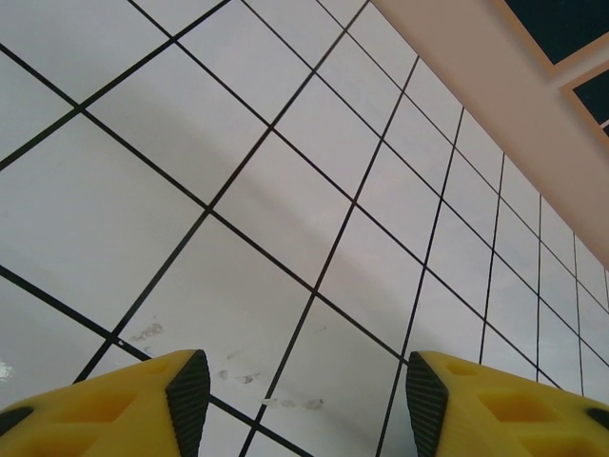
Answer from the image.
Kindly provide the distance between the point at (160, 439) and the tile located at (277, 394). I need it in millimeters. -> They're about 190 mm apart.
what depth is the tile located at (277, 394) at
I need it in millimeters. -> Estimated at 243 mm.
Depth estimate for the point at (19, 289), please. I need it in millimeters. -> Approximately 185 mm.
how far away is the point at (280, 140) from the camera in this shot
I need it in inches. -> Looks like 12.6 in.
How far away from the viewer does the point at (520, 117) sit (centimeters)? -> The point at (520, 117) sits about 53.7 cm away.
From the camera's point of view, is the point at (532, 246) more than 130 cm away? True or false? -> false
